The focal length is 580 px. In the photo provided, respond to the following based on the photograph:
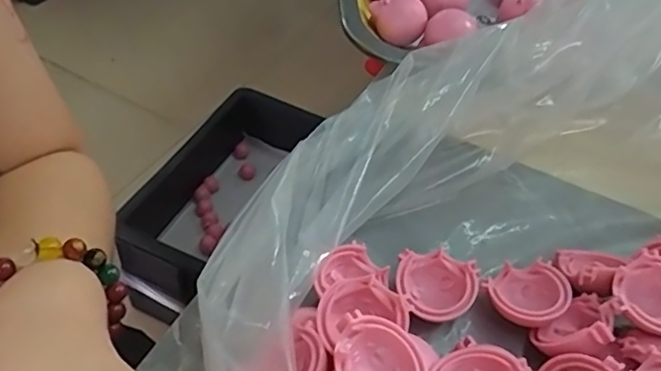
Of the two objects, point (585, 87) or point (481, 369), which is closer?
point (481, 369)

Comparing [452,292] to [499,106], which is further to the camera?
[499,106]

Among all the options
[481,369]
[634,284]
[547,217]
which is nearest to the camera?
[481,369]

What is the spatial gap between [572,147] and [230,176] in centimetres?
90.7

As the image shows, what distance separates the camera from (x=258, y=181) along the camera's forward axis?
1.139 m

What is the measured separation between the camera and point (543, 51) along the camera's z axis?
25.2 cm

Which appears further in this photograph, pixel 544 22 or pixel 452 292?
pixel 544 22

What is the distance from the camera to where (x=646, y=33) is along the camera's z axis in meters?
0.250

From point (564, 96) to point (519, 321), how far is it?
101mm

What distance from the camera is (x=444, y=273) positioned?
22.8cm

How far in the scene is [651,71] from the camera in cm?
26.9

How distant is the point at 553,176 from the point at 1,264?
9.39 inches

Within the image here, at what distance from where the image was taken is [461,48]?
0.931 feet

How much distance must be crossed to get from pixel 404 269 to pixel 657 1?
15.2 centimetres

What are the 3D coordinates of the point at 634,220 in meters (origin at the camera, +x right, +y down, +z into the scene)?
(0.141, 0.016, 0.272)

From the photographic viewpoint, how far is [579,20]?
241 mm

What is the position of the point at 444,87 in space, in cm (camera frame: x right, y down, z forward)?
(5.3, -4.6, 27.4)

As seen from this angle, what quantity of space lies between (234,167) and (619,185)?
3.007 ft

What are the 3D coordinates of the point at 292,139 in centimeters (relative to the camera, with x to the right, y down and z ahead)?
(-7.4, -8.9, 113.0)

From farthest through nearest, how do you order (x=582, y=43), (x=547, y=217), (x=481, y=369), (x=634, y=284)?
(x=547, y=217)
(x=582, y=43)
(x=634, y=284)
(x=481, y=369)

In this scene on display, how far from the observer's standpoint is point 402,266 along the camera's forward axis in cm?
22.4

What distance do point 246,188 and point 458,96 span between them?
2.908 ft

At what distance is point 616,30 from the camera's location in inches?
9.46
